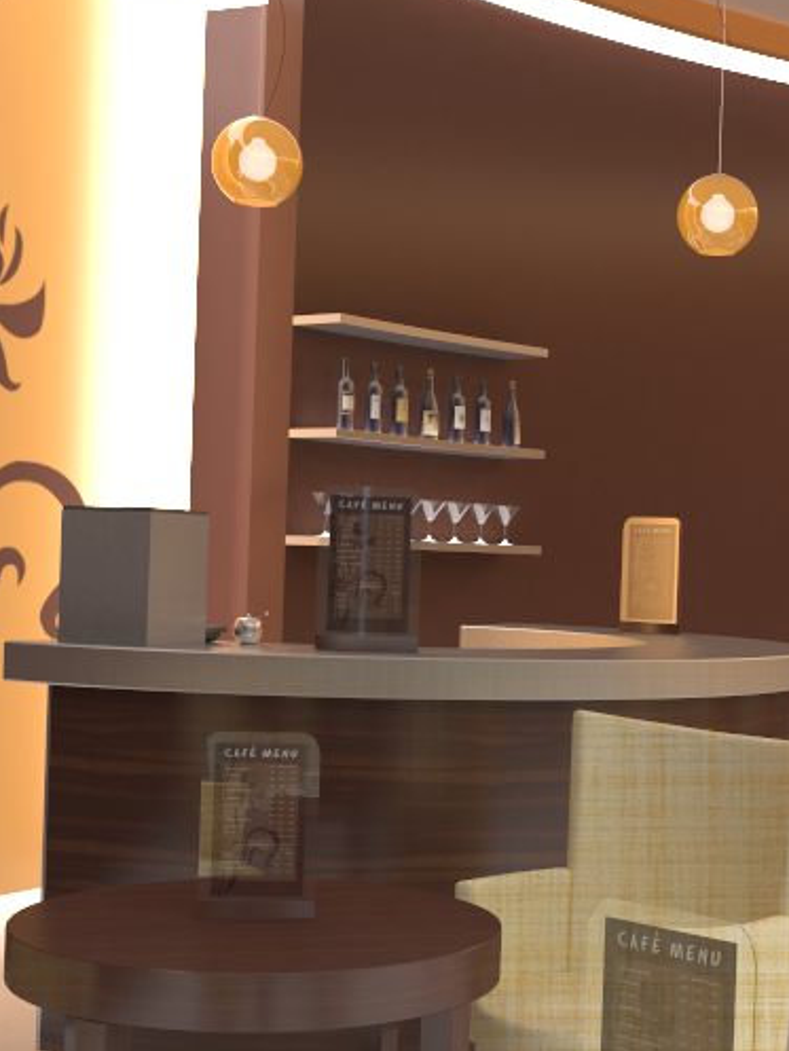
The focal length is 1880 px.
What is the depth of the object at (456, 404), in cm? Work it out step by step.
Edge pixels: (458, 375), (455, 442)
True size ≈ 28.7 cm
Size in the image = √((458 - 455)² + (442 - 375)²) = 67 px
Depth = focal length × true size / size in the image = 1880 × 28.7 / 67 = 805.3 cm
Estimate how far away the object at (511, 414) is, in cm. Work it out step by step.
Edge pixels: (511, 381), (511, 448)
True size ≈ 29.6 cm
Size in the image = 448 - 381 = 67 px
Depth = focal length × true size / size in the image = 1880 × 29.6 / 67 = 830.6 cm
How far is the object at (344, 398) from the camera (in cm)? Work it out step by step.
Edge pixels: (348, 357), (342, 430)
True size ≈ 28.9 cm
Size in the image = √((348 - 342)² + (430 - 357)²) = 73 px
Depth = focal length × true size / size in the image = 1880 × 28.9 / 73 = 744.3 cm
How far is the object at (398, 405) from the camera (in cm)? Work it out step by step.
Edge pixels: (401, 366), (398, 437)
True size ≈ 29.2 cm
Size in the image = √((401 - 398)² + (437 - 366)²) = 71 px
Depth = focal length × true size / size in the image = 1880 × 29.2 / 71 = 773.2 cm
